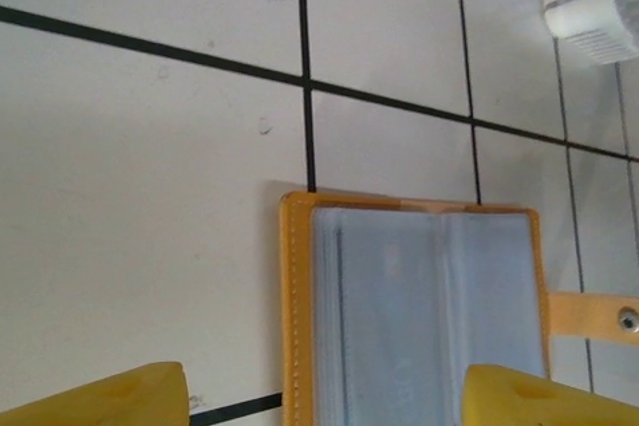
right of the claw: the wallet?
Yes
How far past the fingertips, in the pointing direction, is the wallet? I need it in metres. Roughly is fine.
0.08
